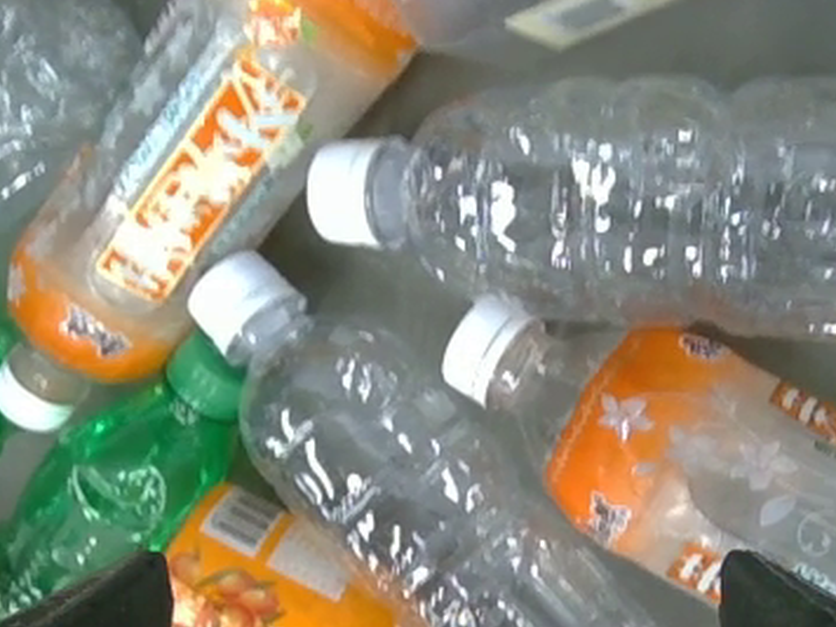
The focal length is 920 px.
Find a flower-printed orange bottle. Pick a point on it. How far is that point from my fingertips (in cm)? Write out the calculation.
Where the fingertips would meet: pixel (443, 571), depth ≈ 14.9 cm
Flower-printed orange bottle: pixel (275, 41), depth ≈ 24.3 cm
Forward = object depth - fingertip depth = 24.3 - 14.9 = 9.4 cm
Right of the fingertips ≈ -4.7 cm
Down from the fingertips ≈ -12.8 cm
Total distance = √(forward² + right² + down²) = √(9.4² + (-4.7)² + (-12.8)²) = 16.6 cm
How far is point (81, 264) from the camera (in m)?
0.28
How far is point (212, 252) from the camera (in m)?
0.28
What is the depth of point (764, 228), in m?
0.21
